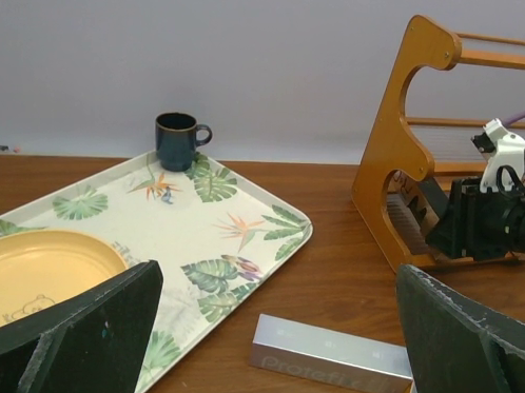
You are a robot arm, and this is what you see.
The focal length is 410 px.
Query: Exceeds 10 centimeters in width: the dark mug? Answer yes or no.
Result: No
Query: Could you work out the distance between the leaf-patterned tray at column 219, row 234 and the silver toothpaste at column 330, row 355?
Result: Approximately 24.0 centimeters
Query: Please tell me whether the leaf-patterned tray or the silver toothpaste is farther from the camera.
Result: The leaf-patterned tray
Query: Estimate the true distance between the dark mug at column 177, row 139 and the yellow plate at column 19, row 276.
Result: Approximately 28.2 centimeters
